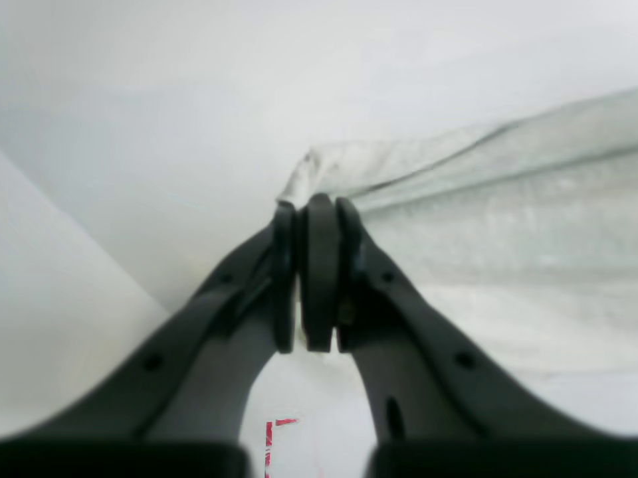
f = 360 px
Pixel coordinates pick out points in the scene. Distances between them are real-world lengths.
As the crow flies, the spot at pixel (476, 431) to the spot at pixel (122, 410) is 5 centimetres.
The spot at pixel (407, 340) appears at a camera distance of 7 centimetres.
The estimated distance from the spot at pixel (210, 324) to the spot at pixel (555, 419) is 6 centimetres.
The spot at pixel (399, 332) appears at a camera distance of 7 centimetres.
The Euclidean distance from the spot at pixel (131, 427) to the spot at pixel (407, 340) measures 5 centimetres.
Comparing the spot at pixel (131, 427) with the spot at pixel (210, 324), the nearer to the camera is the spot at pixel (131, 427).
